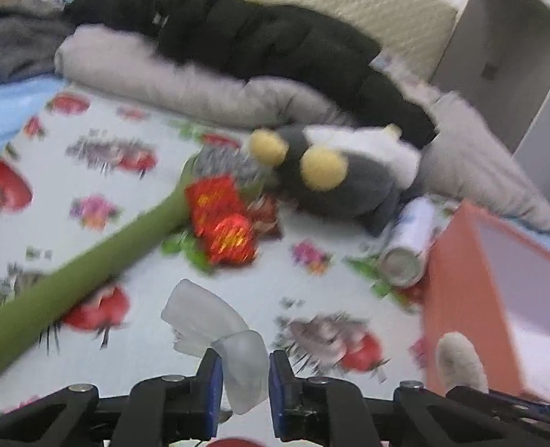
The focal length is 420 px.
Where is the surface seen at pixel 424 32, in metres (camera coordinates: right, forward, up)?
(0.782, 1.928, 1.001)

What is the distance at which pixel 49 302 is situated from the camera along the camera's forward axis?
0.281 metres

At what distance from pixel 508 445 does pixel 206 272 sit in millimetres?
366

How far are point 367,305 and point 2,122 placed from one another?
0.541 m

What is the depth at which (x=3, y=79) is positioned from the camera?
579mm

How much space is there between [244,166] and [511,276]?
41.7cm

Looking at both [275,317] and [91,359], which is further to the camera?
[275,317]

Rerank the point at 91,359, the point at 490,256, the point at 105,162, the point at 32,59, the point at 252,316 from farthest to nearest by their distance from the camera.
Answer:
the point at 32,59 > the point at 490,256 > the point at 105,162 > the point at 252,316 > the point at 91,359

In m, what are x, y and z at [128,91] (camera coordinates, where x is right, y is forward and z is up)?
(-0.248, 0.673, 0.233)

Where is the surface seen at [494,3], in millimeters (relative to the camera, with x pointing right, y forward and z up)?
(1211, 1846, 1229)

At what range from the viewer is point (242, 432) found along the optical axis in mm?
280

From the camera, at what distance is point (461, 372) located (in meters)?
0.198

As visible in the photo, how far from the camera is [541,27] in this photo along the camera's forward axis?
1.749 m

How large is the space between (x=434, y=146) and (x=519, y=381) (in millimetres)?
661

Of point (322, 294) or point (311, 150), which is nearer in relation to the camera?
point (322, 294)

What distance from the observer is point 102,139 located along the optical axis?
542 millimetres

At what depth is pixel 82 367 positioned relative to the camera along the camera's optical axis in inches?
10.64

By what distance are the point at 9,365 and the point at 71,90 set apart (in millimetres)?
538

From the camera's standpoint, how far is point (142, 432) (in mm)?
71

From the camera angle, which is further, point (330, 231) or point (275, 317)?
point (330, 231)

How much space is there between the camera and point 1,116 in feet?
1.647

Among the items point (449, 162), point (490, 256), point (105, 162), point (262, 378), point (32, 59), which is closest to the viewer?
point (262, 378)

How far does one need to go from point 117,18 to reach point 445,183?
80.3 cm
